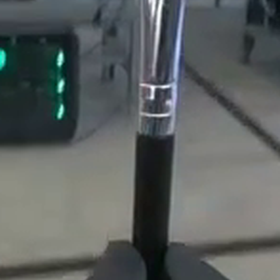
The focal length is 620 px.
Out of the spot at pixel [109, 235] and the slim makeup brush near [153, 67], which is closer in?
slim makeup brush near [153, 67]
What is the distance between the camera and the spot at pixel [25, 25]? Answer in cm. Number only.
252.9
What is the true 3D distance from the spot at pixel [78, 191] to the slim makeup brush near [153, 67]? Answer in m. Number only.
2.214
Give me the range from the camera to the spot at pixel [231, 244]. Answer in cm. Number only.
198.5
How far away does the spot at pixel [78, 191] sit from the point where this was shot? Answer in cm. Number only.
228.6
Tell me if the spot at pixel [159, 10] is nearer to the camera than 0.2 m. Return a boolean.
true
